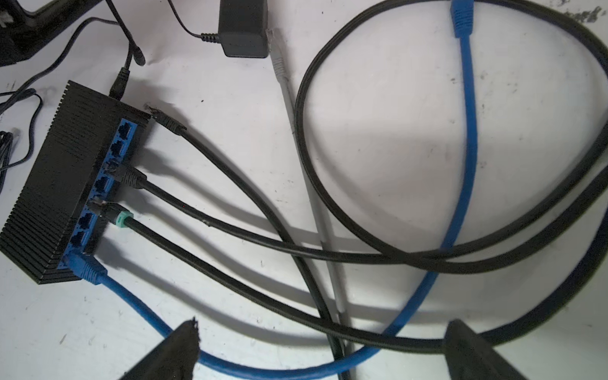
| the loose black plug @ (x=167, y=121) or point (x=153, y=51) farther away | point (x=153, y=51) |
| the black power adapter @ (x=243, y=19) depth (from camera) | 20.2 cm |
| the black switch @ (x=60, y=182) depth | 22.2 cm |
| measured depth of point (x=253, y=41) | 20.6 cm |
